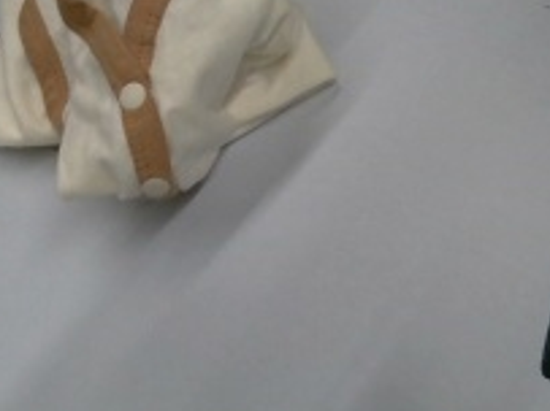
Compared with the surface at <239, 155>, is the surface at <478, 317> closer to the camera?
Answer:
Yes.
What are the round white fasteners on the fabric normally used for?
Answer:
They are normally used to fasten two edges of a garment together.
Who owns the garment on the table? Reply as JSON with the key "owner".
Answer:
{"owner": "can't tell from the photo"}
Looking at this photo, what's the depth of the cloth at <147, 50>, in mm?
Answer:
About 189 millimeters.
When you look at this photo, can you tell me which of the two, the surface at <269, 398> or the surface at <136, 225>, is positioned farther away from the camera that took it?
Answer:
The surface at <136, 225>, by depth.
Check which of the surface at <28, 90> and the surface at <109, 182> is farther from the camera.
Answer:
Farther: the surface at <28, 90>
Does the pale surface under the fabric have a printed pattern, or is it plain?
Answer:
Plain, no printed pattern
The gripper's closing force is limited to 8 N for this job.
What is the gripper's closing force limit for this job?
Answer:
The closing force limit is 8 N.
